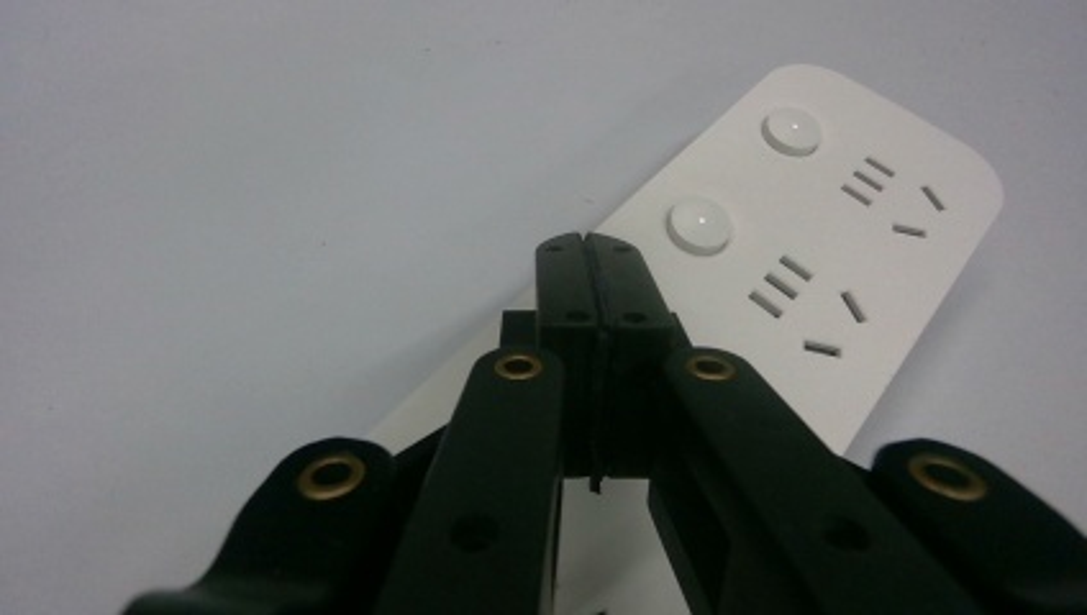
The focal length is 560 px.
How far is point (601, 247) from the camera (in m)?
0.107
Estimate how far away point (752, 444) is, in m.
0.063
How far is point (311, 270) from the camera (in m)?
0.155
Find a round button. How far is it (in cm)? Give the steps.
Location: (701, 226)
Opposite edges: (667, 225), (731, 225)
Span in the image = 731 − 667 = 64 px
Actual span ≈ 1.5 cm
Depth = focal length × actual span ÷ span in the image = 560 × 1.5 ÷ 64 = 13.1 cm
